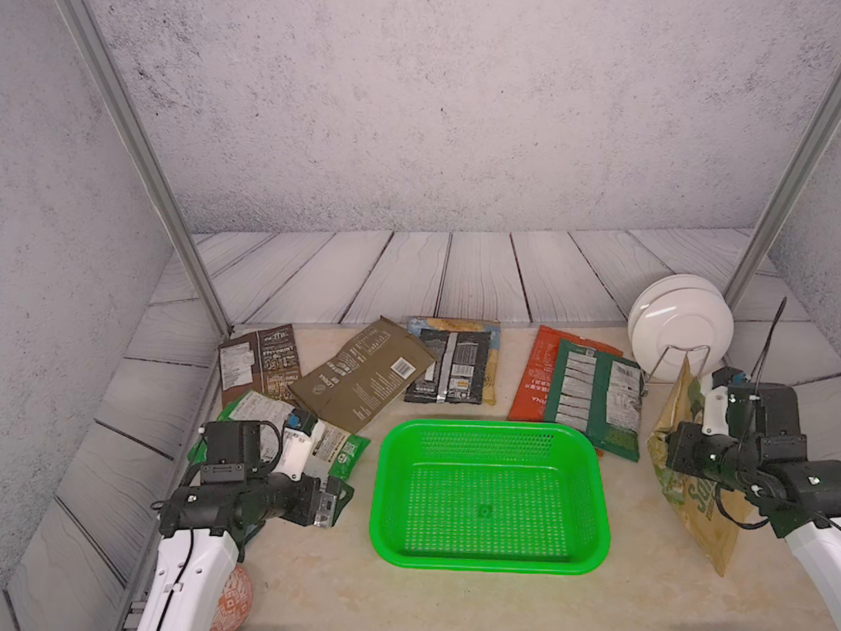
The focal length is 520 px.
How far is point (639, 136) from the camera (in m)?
0.932
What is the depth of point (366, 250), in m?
1.112
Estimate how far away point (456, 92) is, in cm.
87.4
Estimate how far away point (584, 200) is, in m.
1.026
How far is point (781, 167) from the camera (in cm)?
97.5
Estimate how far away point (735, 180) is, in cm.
99.4
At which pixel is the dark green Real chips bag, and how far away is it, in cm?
(596, 390), 108.4 cm
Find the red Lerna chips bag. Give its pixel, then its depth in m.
(530, 402), 1.077 m
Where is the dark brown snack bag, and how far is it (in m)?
(256, 359), 1.149 m
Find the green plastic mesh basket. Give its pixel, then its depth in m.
(492, 495), 0.950 m
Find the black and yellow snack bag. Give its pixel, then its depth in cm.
(465, 350), 112.5 cm
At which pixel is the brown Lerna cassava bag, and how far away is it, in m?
(350, 386), 1.088 m
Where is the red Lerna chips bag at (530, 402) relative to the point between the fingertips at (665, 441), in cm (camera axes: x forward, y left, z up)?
31.6, 14.4, 3.4
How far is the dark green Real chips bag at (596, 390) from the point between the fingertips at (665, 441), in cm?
32.8
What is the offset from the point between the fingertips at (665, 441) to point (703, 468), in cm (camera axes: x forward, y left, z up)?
-12.6, 0.8, -1.4
